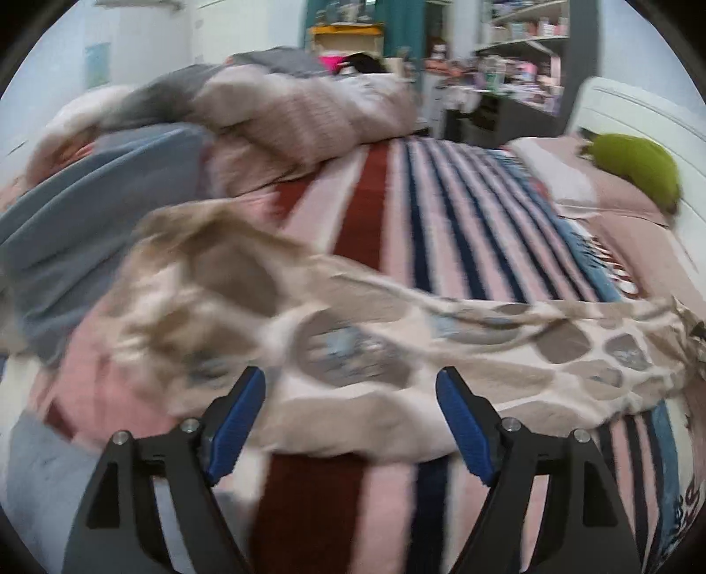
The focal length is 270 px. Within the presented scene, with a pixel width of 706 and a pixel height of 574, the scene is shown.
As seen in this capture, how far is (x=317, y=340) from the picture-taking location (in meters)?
0.229

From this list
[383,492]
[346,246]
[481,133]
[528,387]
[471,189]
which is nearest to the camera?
[383,492]

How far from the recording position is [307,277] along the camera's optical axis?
10.22 inches

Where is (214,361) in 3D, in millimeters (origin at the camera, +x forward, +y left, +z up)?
(162, 91, -43)

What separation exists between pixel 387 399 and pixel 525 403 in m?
0.120

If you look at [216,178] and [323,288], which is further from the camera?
[216,178]

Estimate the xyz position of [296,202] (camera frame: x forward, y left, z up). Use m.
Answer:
(0.444, 0.094, 0.164)

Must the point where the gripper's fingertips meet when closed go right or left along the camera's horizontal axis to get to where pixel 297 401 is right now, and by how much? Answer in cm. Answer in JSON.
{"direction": "left", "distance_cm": 3.6}

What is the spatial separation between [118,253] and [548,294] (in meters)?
0.530

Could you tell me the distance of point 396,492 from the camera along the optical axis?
0.153m

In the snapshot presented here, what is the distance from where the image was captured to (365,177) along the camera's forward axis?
0.553 meters

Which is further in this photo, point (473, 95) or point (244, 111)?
point (473, 95)

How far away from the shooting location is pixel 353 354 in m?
0.223

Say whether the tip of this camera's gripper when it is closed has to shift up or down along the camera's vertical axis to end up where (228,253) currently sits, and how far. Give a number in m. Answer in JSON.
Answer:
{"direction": "up", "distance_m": 0.070}

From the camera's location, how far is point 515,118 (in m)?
0.899

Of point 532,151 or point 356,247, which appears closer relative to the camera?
point 356,247

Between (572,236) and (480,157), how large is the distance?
1.671 ft

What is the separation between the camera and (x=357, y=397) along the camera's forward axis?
0.184m

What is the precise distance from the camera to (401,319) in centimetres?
25.8

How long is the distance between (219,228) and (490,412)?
21.2cm

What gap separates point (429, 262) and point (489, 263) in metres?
0.098

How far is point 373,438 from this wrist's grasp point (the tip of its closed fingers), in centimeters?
6.8

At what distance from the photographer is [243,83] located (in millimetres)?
336

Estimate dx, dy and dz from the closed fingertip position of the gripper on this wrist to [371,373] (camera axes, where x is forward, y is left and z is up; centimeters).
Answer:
(7.8, -1.7, -2.5)

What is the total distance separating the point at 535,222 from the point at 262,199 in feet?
1.782

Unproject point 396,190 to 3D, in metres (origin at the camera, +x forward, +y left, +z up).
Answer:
(0.513, -0.094, 0.215)

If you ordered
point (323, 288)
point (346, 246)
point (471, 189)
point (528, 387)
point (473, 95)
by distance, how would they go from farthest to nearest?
point (473, 95) > point (471, 189) > point (346, 246) > point (323, 288) > point (528, 387)
